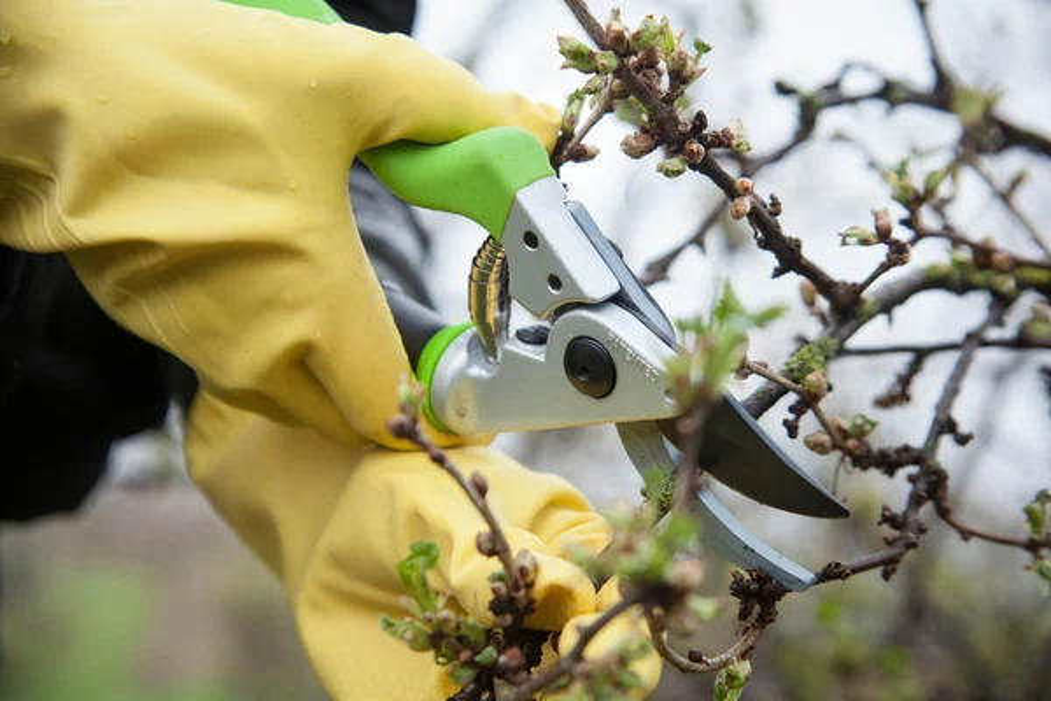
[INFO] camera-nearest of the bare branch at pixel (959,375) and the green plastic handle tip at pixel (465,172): the green plastic handle tip
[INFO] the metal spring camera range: 428 millimeters
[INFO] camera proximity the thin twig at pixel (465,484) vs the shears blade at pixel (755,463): the thin twig
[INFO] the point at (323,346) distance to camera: 423 millimeters
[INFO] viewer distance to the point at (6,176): 425 millimeters
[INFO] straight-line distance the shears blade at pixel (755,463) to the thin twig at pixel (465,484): 88 millimeters
